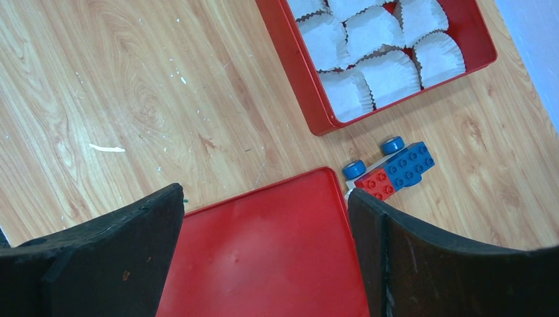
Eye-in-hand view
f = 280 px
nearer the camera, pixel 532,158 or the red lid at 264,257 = The red lid at 264,257.
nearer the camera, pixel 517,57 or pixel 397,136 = Pixel 397,136.
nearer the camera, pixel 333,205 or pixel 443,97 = Pixel 333,205.
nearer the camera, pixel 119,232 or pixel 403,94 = Pixel 119,232.
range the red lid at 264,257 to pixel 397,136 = 234 mm.
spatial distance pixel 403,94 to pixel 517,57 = 245 mm.
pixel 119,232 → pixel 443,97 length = 441 mm.
